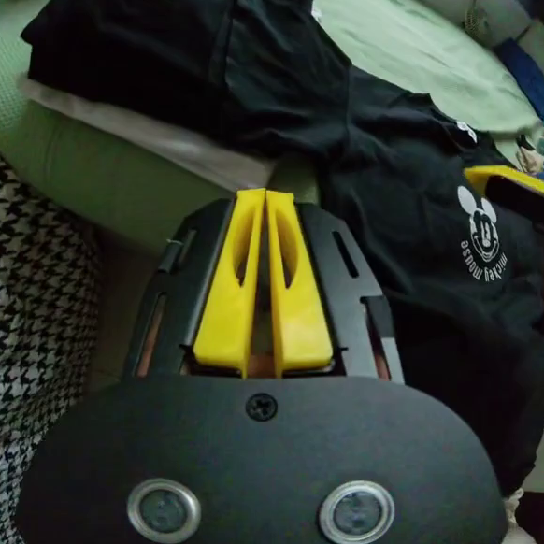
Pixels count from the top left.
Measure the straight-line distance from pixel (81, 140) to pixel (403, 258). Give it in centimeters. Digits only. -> 39.4
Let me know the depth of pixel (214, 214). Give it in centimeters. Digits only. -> 10.1
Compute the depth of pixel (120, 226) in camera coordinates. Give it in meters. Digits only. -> 0.255
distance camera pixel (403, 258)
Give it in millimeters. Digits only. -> 311
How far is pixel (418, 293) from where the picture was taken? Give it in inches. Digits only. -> 12.4
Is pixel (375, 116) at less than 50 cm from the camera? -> Yes.
